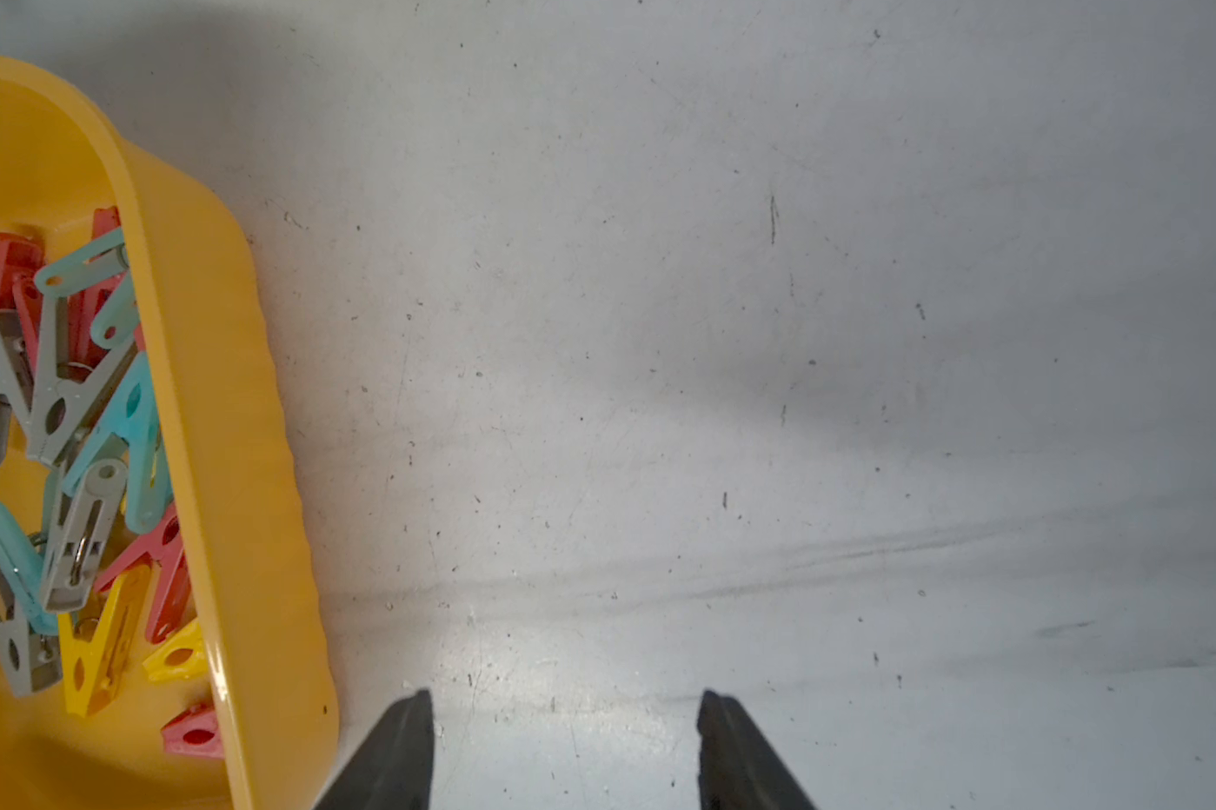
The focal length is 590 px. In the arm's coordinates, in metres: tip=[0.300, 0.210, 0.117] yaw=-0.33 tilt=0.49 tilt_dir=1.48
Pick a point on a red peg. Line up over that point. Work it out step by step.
Red peg: at (161, 547)
Where the gripper would land: (613, 562)
Error right in the picture ~ -0.159 m
Error up in the picture ~ 0.002 m
Picture right, in the arm's axes = (cos(yaw), sin(yaw)) = (cos(-0.33), sin(-0.33)) = (0.946, -0.324)
Picture up, in the arm's axes = (-sin(yaw), cos(yaw)) = (0.324, 0.946)
Move = error right * picture right + error up * picture up = -0.159 * (0.946, -0.324) + 0.002 * (0.324, 0.946) = (-0.150, 0.053) m
New position = tip + move = (0.300, 0.210) + (-0.150, 0.053) = (0.150, 0.263) m
Distance to move = sqrt((-0.150)**2 + 0.053**2) = 0.159 m
Lined up already (within 0.02 m)? 0.159 >= 0.02, so no
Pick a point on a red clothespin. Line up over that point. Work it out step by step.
Red clothespin: at (9, 261)
Where the gripper would land: (613, 562)
Error right in the picture ~ -0.223 m
Error up in the picture ~ 0.098 m
Picture right, in the arm's axes = (cos(yaw), sin(yaw)) = (cos(-0.33), sin(-0.33)) = (0.946, -0.324)
Picture up, in the arm's axes = (-sin(yaw), cos(yaw)) = (0.324, 0.946)
Move = error right * picture right + error up * picture up = -0.223 * (0.946, -0.324) + 0.098 * (0.324, 0.946) = (-0.179, 0.165) m
New position = tip + move = (0.300, 0.210) + (-0.179, 0.165) = (0.121, 0.375) m
Distance to move = sqrt((-0.179)**2 + 0.165**2) = 0.243 m
Lined up already (within 0.02 m)? 0.243 >= 0.02, so no
